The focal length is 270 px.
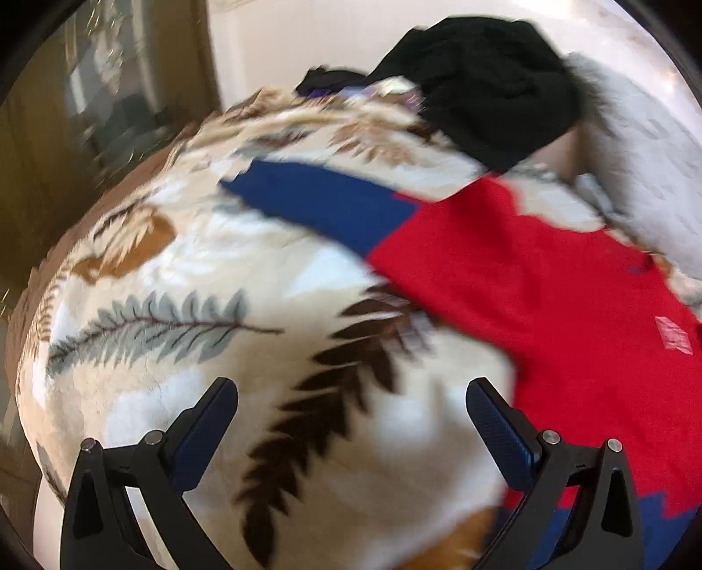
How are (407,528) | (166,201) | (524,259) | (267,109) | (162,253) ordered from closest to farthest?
1. (407,528)
2. (524,259)
3. (162,253)
4. (166,201)
5. (267,109)

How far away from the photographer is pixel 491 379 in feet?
0.452

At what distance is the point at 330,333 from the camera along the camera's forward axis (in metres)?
0.149

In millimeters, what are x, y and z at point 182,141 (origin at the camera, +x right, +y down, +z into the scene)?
(-305, -292, 357)

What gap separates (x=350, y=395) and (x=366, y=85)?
673mm

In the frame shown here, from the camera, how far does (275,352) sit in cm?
14.5

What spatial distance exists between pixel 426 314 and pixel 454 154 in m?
0.301

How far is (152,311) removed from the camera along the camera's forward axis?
0.160 meters

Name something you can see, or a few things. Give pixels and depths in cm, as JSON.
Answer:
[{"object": "leaf-print fleece blanket", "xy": [184, 272], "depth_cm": 18.9}]

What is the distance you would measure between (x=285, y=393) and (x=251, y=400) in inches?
0.77

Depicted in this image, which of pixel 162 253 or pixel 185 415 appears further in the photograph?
pixel 162 253

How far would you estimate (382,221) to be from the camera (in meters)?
0.204

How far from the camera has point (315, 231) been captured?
18.8cm

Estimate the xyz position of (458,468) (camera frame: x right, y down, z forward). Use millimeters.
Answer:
(54, 83, 108)

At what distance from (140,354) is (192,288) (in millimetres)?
64

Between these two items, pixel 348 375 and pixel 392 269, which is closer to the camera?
pixel 348 375

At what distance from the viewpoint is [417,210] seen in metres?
0.229

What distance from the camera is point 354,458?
11.2 cm
